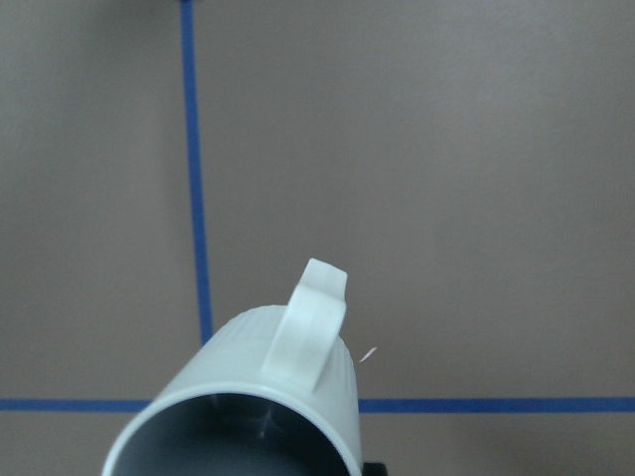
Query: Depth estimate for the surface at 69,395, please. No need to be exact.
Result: 366 mm
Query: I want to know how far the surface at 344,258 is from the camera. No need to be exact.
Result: 330 mm
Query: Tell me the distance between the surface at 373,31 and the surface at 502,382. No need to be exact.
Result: 258 mm
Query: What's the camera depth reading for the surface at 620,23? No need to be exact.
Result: 301 mm
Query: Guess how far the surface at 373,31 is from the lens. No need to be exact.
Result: 330 mm
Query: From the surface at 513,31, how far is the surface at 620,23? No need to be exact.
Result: 67 mm
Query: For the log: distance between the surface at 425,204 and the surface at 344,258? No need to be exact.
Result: 68 mm
